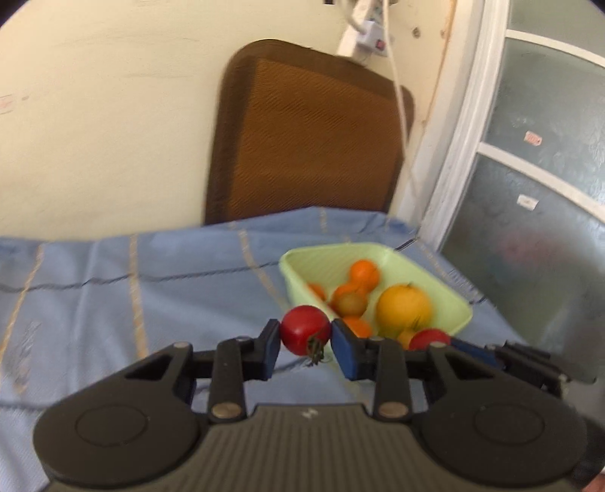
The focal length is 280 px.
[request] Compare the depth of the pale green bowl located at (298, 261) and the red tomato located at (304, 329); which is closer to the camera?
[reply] the red tomato
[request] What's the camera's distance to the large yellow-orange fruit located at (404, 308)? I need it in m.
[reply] 0.26 metres
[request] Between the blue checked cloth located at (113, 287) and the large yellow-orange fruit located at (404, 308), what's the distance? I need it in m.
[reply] 0.31 metres
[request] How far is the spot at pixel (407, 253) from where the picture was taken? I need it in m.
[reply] 0.49 metres
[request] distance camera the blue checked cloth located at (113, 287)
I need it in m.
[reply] 0.26 metres
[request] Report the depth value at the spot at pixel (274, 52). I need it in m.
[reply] 0.29 metres
